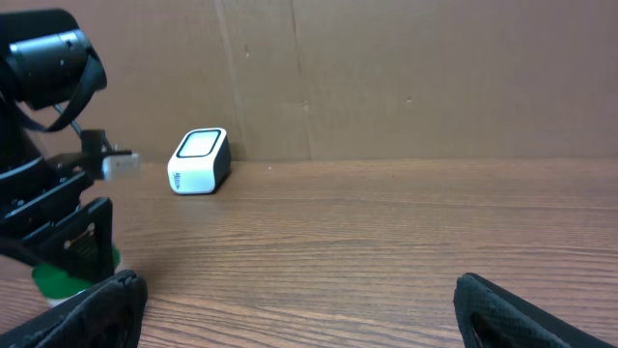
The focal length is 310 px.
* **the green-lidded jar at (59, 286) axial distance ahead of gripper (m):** 0.128
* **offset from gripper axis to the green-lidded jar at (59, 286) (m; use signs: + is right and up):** [-0.212, -0.128]
